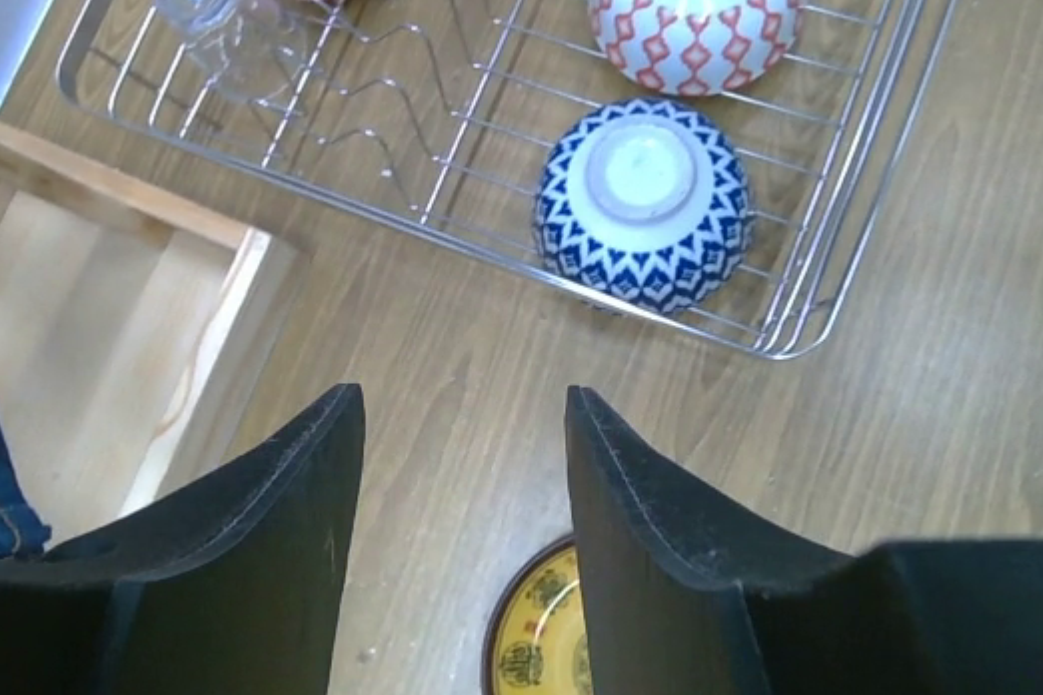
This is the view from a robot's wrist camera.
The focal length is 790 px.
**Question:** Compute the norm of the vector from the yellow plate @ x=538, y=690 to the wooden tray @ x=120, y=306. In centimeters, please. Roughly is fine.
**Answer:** ~34 centimeters

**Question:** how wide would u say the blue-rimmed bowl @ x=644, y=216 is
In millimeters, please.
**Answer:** Approximately 107 millimeters.

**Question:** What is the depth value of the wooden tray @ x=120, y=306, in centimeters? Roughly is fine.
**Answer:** It's about 49 centimeters away.

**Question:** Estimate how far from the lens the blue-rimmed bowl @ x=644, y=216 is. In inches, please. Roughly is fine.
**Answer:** Somewhere near 14 inches.

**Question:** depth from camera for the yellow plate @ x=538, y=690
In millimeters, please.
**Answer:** Roughly 402 millimeters from the viewpoint.

